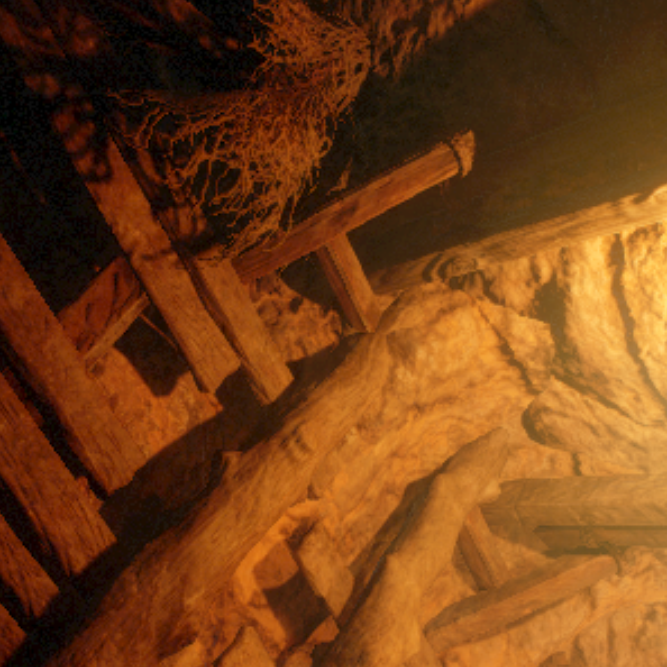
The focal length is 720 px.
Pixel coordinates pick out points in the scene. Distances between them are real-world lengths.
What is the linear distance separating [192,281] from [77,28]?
1.14 m

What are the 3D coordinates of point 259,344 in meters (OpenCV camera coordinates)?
(-0.38, 0.07, 3.55)

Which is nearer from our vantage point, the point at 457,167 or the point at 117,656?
the point at 117,656

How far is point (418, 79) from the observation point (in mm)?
3836

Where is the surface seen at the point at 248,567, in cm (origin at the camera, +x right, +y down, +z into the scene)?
(-45, 123, 363)

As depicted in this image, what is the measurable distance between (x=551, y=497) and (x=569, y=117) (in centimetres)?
215

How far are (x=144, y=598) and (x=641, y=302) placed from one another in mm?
2787

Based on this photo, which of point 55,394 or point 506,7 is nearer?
point 55,394

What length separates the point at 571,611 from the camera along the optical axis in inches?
179

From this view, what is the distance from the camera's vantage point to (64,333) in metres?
2.73

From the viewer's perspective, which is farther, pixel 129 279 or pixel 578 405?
pixel 578 405

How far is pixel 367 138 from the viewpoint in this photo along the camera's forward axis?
408 centimetres

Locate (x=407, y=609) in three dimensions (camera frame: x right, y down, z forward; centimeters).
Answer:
(38, 144, 363)

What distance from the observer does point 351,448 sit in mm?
3916

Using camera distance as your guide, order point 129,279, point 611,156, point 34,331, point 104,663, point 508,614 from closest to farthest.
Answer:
point 104,663
point 34,331
point 129,279
point 611,156
point 508,614

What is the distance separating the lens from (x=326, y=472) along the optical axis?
3763mm

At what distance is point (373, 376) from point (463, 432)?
1.11 metres

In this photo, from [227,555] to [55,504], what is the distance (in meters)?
0.70

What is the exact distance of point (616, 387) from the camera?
4.28 m

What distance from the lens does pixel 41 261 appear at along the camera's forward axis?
3.22 m

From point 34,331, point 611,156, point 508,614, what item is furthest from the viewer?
point 508,614

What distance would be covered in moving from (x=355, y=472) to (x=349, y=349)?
2.30 feet

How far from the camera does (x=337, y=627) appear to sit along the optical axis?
3731mm
